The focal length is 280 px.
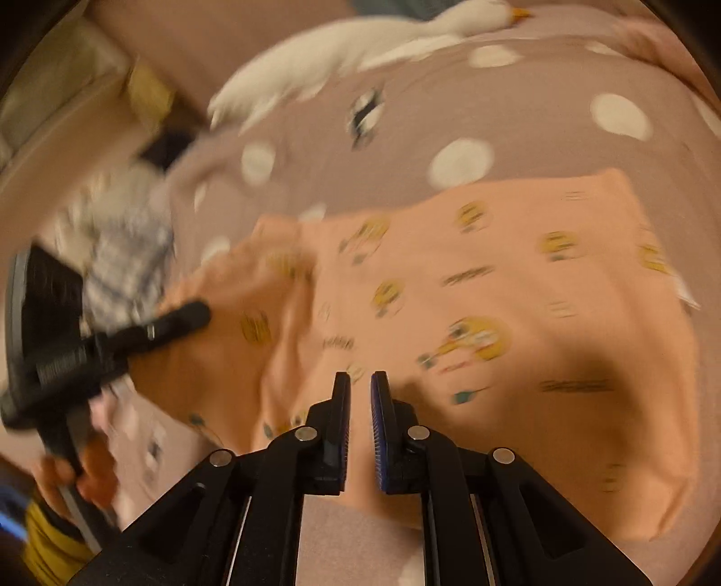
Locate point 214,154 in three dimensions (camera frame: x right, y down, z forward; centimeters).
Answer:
(-28.4, -30.3, 42.9)

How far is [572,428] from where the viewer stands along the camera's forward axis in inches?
3.79

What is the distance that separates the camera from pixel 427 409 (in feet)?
0.464

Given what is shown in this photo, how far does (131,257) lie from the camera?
0.649m

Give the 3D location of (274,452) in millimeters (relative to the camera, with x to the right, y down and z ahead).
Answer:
(-25, 42, 72)

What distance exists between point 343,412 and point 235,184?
463 mm

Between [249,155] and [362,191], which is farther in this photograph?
[249,155]

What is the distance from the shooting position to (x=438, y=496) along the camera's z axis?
58mm

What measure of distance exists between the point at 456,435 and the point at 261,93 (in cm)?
61.2

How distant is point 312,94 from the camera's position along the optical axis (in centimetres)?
36.6

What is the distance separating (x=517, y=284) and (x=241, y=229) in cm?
41.9

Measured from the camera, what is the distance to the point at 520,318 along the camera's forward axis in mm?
132

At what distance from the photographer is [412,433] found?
0.280 feet

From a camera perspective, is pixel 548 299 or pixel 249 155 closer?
pixel 548 299

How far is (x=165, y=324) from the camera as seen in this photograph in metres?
0.137

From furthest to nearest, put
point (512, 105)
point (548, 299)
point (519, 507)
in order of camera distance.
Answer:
point (512, 105)
point (548, 299)
point (519, 507)

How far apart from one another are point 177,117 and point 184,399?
5.665 feet
